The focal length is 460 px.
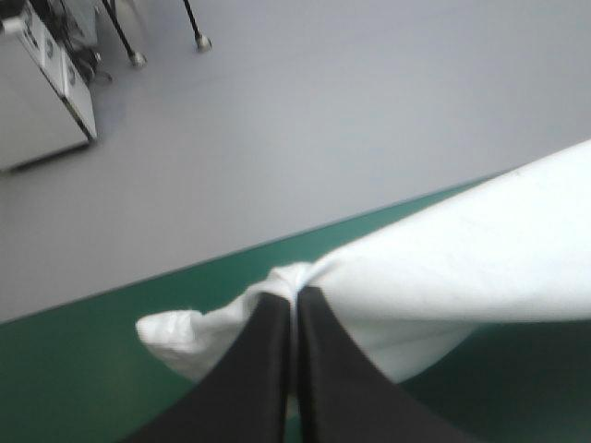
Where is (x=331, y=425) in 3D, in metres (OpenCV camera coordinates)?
(0.005, 0.031, 0.062)

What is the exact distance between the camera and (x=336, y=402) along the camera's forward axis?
68mm

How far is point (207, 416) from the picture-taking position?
6.4cm

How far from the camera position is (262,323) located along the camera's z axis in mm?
96

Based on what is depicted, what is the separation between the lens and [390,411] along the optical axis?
66 mm

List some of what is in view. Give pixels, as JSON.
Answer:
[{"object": "T-shirt", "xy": [463, 258]}]

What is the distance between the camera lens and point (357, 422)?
6.3 centimetres

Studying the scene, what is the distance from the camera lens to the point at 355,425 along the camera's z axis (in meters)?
0.062

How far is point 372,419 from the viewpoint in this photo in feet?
0.209

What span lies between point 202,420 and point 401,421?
27 mm

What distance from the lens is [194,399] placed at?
7.1cm

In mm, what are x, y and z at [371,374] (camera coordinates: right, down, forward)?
(14, 30, 79)
